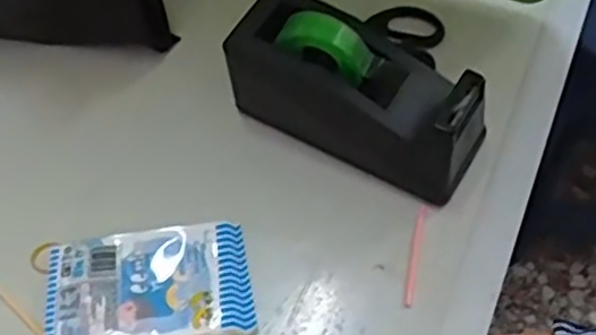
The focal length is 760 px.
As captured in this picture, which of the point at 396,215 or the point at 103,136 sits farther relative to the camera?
the point at 103,136

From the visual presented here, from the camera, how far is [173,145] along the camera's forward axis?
0.501 m

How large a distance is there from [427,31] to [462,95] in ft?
0.378

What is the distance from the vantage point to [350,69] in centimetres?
42.6

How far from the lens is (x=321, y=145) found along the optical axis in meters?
0.469

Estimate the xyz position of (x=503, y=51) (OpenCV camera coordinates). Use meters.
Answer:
(0.135, -0.076, 0.501)

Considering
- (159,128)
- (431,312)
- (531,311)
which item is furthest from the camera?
(531,311)

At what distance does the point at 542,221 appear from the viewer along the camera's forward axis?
3.604ft

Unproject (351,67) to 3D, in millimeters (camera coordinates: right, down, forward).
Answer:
(30, -56, 425)

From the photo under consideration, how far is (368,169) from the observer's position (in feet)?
1.503

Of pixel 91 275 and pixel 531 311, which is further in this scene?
pixel 531 311

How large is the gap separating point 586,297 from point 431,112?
2.578ft

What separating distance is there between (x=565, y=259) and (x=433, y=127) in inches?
30.93

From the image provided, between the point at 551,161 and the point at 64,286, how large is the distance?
0.845 m

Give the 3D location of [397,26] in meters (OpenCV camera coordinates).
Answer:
(0.068, -0.097, 0.524)

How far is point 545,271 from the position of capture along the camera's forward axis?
1.097m

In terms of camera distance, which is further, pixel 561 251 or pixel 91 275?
pixel 561 251

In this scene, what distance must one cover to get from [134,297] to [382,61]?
192mm

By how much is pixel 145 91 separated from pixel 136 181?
6.0 centimetres

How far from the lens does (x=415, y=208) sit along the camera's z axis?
44.9 cm

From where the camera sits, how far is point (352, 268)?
0.439 meters

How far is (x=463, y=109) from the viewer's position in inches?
16.08

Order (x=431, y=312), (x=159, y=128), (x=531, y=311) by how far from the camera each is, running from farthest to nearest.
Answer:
(x=531, y=311)
(x=159, y=128)
(x=431, y=312)
